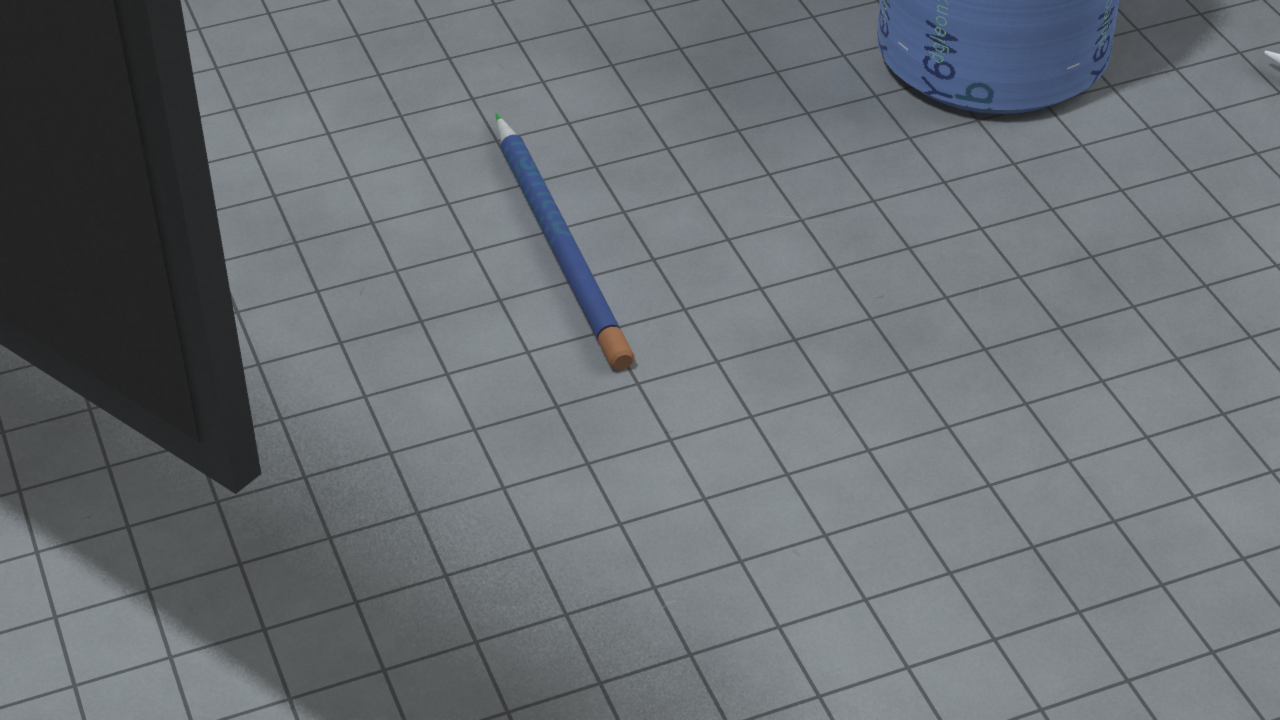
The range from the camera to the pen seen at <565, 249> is 69.4 cm.
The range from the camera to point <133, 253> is 48.9 cm.
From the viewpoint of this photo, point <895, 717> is 57.4 cm away.
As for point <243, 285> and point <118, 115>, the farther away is point <243, 285>.
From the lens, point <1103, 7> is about 73.4 cm away.
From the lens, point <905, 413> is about 65.2 cm away.
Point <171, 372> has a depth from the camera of 50.8 cm.
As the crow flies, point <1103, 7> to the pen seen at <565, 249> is 18.8 cm.
